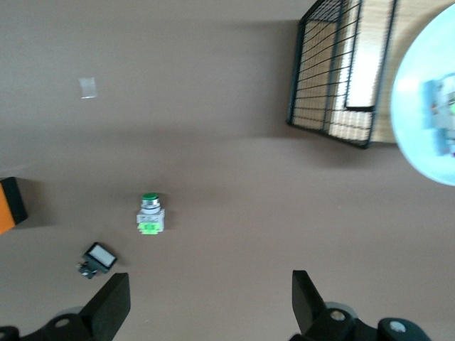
With respect to the camera, is the green-and-silver switch @ [151, 212] moved farther or closer when it's brought to the plate @ [420, 92]?
Closer.
If we want the gripper closer to the plate @ [420, 92], do we nudge it right or left?
Right.
Is the green-and-silver switch @ [151, 212] farther from or closer to the camera than the button @ [441, 114]? State which.
Farther.
Can you tell if your hand is to the left of the button @ [441, 114]? (yes/no)
Yes.
The green-and-silver switch @ [151, 212] is the destination. Which way should the button @ [441, 114] be pushed: left or right?
Left.
